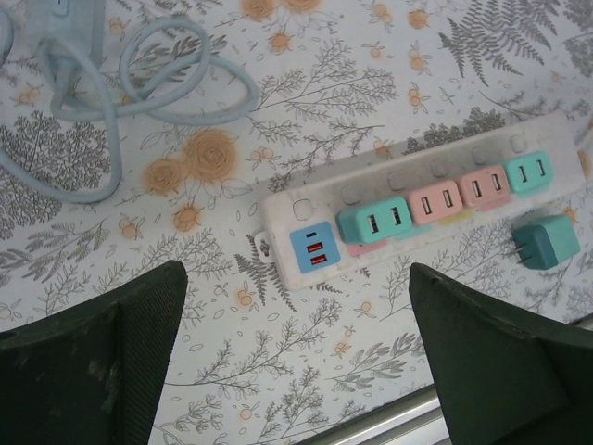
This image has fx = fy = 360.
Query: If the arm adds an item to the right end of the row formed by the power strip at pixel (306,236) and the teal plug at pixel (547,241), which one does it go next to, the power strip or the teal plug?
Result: The teal plug
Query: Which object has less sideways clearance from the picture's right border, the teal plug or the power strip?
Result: The teal plug
